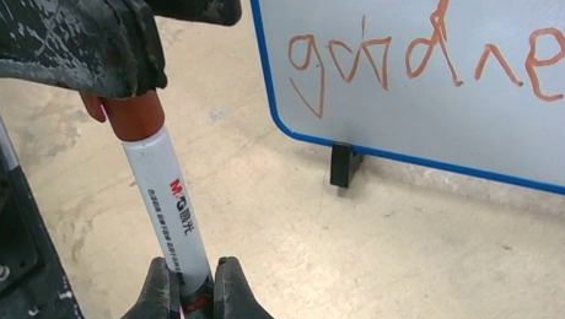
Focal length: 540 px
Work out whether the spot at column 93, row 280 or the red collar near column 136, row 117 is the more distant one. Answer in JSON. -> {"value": "spot at column 93, row 280"}
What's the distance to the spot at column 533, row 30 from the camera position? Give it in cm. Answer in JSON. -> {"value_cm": 27.3}
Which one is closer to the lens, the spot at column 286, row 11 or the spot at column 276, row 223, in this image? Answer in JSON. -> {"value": "spot at column 286, row 11"}
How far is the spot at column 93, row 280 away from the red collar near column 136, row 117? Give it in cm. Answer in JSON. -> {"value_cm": 34.3}
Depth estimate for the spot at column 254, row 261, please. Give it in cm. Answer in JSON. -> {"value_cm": 37.2}
